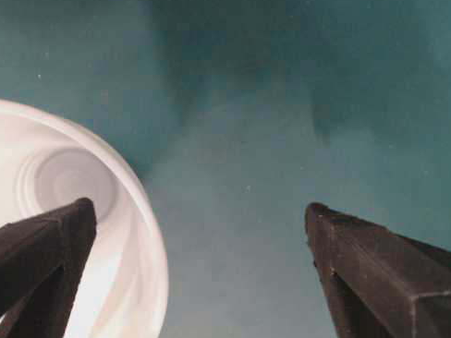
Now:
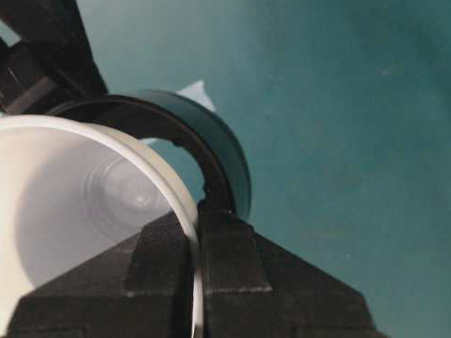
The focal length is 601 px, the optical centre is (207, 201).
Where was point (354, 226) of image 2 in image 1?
[280, 139]
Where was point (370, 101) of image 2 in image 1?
out of view
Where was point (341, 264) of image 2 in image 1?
[256, 195]
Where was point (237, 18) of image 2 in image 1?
out of view
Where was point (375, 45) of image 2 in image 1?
out of view
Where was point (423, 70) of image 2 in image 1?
out of view
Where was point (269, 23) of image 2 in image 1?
out of view
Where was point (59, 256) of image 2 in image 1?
out of view
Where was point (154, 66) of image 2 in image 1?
out of view
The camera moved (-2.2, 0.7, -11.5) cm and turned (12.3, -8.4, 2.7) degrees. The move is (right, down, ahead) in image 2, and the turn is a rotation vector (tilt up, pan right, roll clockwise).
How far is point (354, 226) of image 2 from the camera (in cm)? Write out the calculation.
Match in image 1: (280, 139)
Lens distortion: small
With the camera's turn undone = (280, 139) rotated by (-12.3, 8.4, -2.7) degrees = (372, 263)
Parallax in y = 263 - 226 = 37 px
Pixels from centre = 263 - 201 = 62 px
Depth = (focal length * move down - pixels from centre * move ahead) / parallax = (601 * 0.7 - 62 * (-11.5)) / 37 = (420.7 - (-713)) / 37 = 1133.7 / 37 = 30.6 cm
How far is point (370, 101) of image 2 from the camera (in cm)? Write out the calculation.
Match in image 1: out of view, so can't triangulate
Estimated depth ~ 30.5 cm
